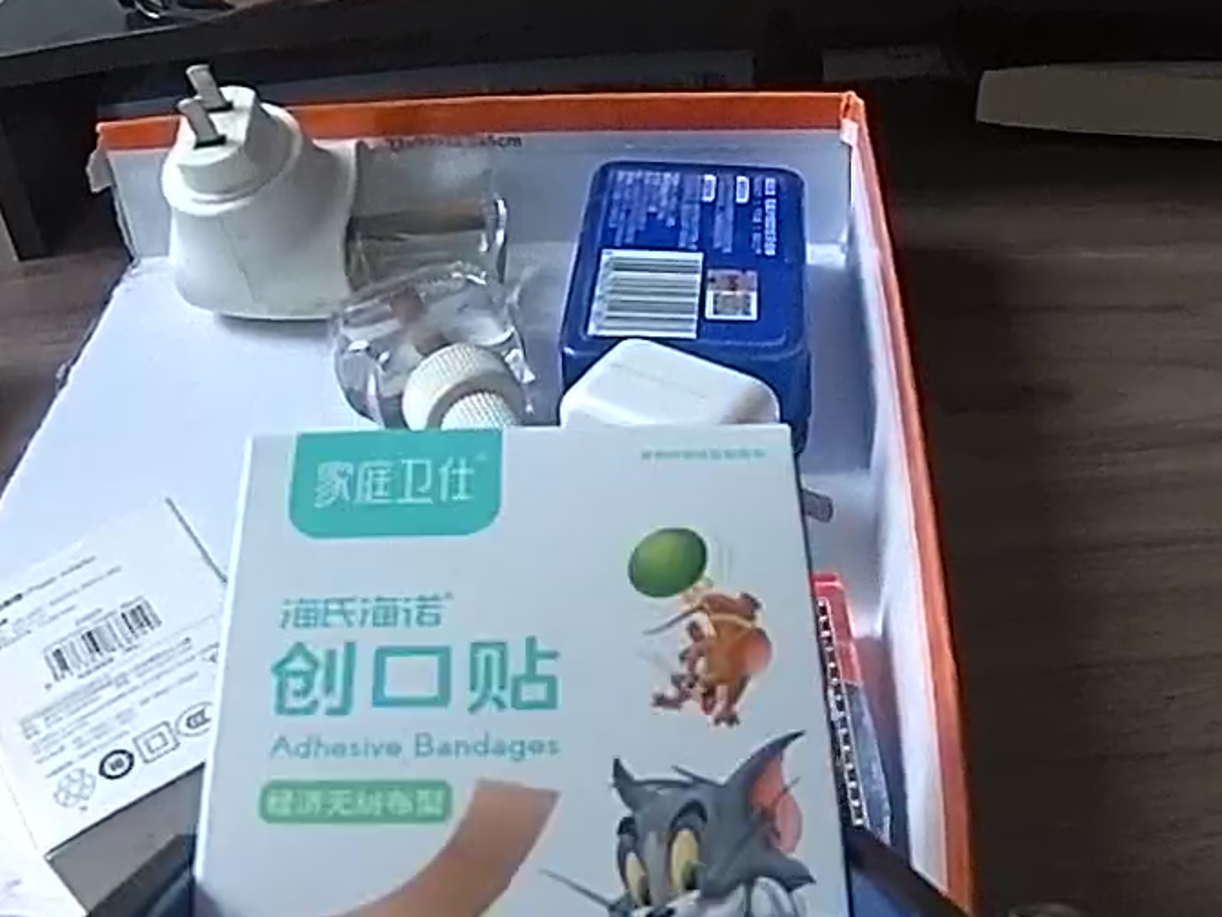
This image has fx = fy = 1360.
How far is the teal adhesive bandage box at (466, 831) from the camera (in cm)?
13.0
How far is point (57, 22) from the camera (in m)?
0.391
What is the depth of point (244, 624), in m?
0.139
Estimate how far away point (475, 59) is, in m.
0.394
